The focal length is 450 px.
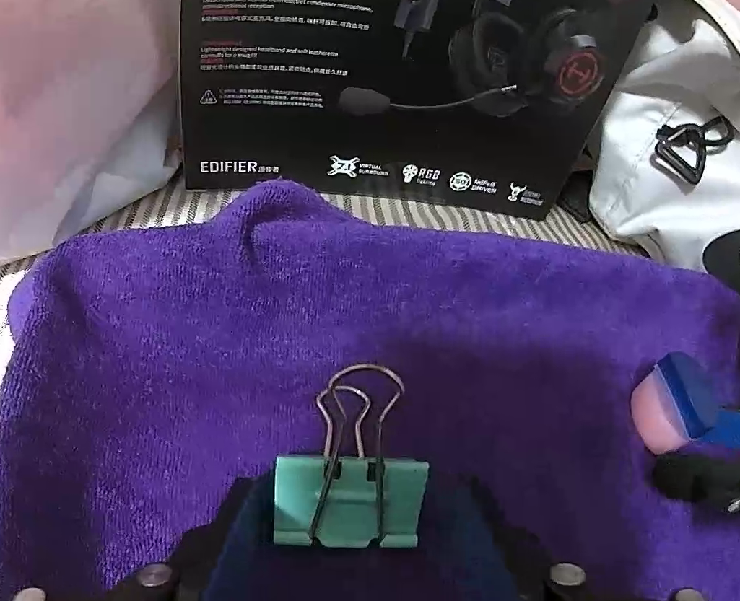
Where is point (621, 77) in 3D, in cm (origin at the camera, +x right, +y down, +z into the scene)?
(14.4, -13.6, 20.5)

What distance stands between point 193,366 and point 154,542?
0.058 m

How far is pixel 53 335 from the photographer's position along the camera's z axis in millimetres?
110

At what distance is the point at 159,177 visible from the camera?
0.198 m

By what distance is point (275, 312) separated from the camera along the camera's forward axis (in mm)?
149

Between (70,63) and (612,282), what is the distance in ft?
0.781

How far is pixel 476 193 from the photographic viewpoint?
0.238m

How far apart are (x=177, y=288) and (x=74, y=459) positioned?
6.3cm

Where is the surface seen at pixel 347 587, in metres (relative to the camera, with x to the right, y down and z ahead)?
(-0.006, 0.078, 0.103)

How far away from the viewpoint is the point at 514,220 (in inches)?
9.86

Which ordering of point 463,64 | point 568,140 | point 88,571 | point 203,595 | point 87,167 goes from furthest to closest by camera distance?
point 568,140, point 463,64, point 87,167, point 88,571, point 203,595

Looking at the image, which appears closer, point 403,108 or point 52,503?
point 52,503

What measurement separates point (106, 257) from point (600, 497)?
19.2 cm

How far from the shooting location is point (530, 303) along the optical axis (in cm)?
17.6

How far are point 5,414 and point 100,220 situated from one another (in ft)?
0.415

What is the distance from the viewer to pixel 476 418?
5.80 inches

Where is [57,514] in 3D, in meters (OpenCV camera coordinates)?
(-0.084, 0.053, 0.086)

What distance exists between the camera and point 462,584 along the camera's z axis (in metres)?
0.108

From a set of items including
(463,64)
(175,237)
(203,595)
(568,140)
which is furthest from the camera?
(568,140)

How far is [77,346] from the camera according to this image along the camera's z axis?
0.117 meters

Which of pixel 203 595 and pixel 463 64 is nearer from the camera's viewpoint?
pixel 203 595

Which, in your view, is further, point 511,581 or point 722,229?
point 722,229

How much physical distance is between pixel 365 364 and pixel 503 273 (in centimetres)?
6.5
